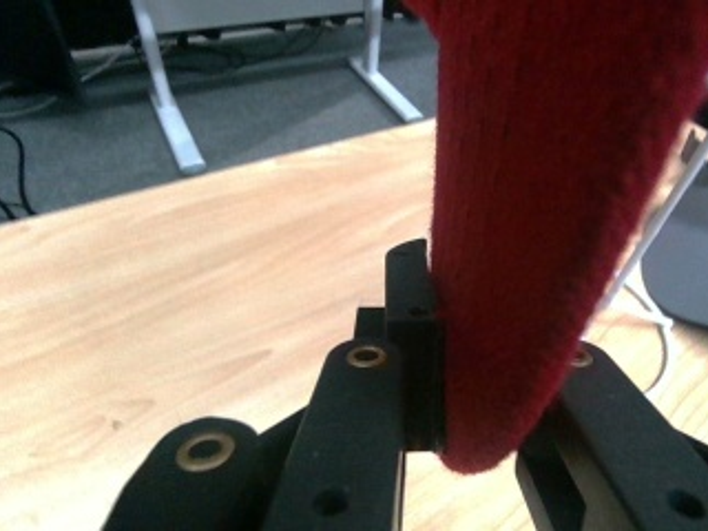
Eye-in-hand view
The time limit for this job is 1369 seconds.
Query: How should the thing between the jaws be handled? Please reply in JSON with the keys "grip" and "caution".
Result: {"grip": "gentle but steady, pinching a fold of the soft fabric", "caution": "move slowly so the cloth does not slip out or snag on the gripper joints"}
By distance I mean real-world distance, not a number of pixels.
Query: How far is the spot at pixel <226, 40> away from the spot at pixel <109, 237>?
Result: 1892 mm
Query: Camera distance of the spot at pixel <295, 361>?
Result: 307 mm
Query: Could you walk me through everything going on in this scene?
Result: A black gripper with brass-coloured rings at its joints is holding a piece of fuzzy dark red fabric above a light wooden tabletop. Beyond the table there is a grey carpeted floor with pale metal furniture legs and some dark cables. On the right, a white cable and a dark rounded object are partly in view.
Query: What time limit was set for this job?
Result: The time limit is 1369 seconds.
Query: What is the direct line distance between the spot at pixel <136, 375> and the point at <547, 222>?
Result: 296 mm
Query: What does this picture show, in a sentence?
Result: It shows a black robotic-style gripper holding soft red fabric over a light wooden table in a room with grey carpet.
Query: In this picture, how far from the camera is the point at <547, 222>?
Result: 52 mm
